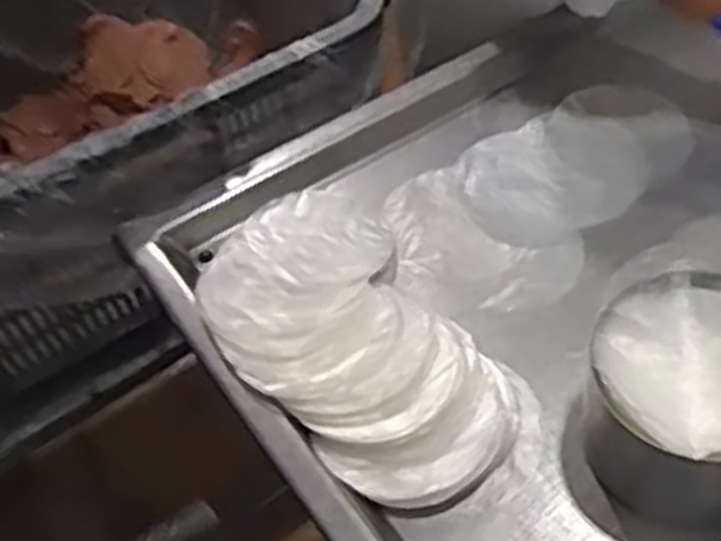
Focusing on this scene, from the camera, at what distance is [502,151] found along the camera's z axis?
87.6cm

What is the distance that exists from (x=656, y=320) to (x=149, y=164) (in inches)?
18.49

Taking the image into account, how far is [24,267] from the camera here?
91.6 cm

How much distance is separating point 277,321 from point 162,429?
0.983 meters

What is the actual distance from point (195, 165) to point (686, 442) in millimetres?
528

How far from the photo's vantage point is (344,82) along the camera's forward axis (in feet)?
3.192

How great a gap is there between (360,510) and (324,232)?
0.807 feet

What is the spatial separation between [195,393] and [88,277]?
749 mm

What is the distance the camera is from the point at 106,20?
3.938 feet

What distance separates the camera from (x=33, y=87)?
1203 mm

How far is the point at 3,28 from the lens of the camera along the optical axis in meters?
1.156

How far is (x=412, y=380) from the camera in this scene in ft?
2.341

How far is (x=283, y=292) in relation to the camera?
78.7 cm

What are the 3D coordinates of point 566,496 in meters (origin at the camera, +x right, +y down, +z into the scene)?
(0.147, 0.160, 0.689)

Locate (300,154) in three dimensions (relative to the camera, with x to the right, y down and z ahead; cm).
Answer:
(-4.5, -9.7, 88.5)

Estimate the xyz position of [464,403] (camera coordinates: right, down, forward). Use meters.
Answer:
(0.077, 0.095, 0.707)

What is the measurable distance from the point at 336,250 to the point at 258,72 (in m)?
0.197

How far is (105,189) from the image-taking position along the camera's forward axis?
2.933 feet
